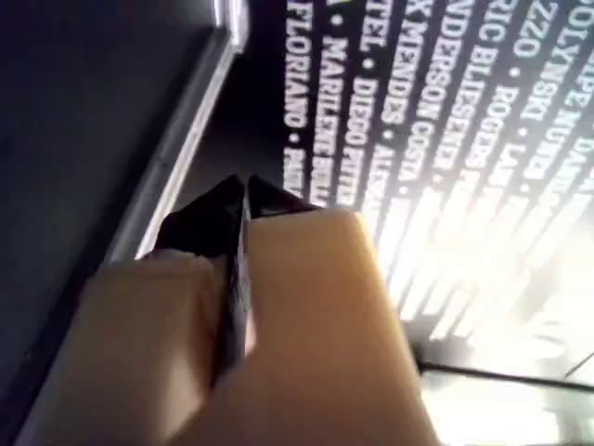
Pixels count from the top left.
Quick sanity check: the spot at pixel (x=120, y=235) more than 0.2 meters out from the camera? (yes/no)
Yes.
